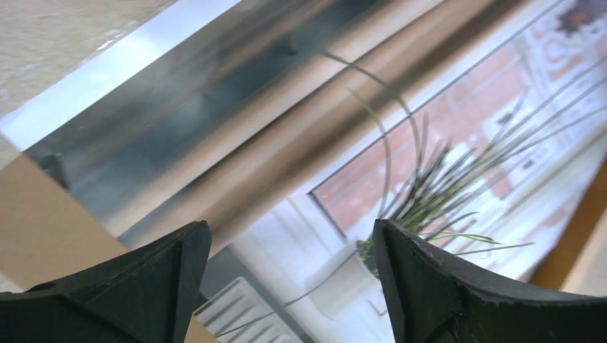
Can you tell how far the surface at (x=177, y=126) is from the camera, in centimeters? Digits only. 17.5
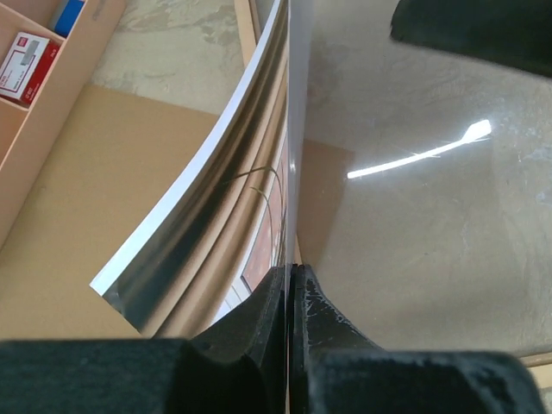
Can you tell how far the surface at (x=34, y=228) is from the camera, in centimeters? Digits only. 39.0
